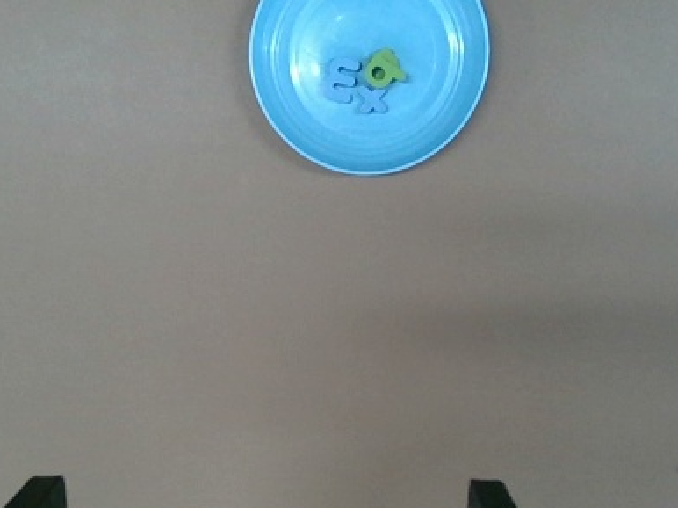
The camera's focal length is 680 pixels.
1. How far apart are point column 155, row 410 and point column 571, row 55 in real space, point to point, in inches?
19.6 in
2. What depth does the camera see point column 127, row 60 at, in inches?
23.2 in
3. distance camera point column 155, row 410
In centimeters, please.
64.4 cm
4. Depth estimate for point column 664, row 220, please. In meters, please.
0.624 m
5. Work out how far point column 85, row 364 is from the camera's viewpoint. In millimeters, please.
635 mm
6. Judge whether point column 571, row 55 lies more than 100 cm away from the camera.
no
